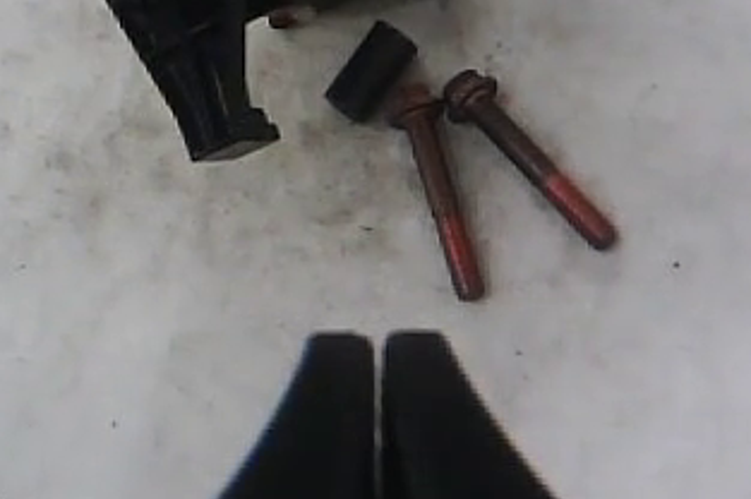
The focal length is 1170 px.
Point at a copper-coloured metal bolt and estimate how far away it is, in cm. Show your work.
Location: (466, 94)
Edge pixels: (451, 80), (614, 226)
Apparent span = sqrt((614 - 451)^2 + (226 - 80)^2) = 219 px
Real span: about 7.1 cm
Distance = focal length * real span / apparent span = 1170 * 7.1 / 219 = 37.9 cm
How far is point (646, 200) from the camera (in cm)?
36.9
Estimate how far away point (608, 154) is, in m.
0.379
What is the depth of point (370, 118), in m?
0.414
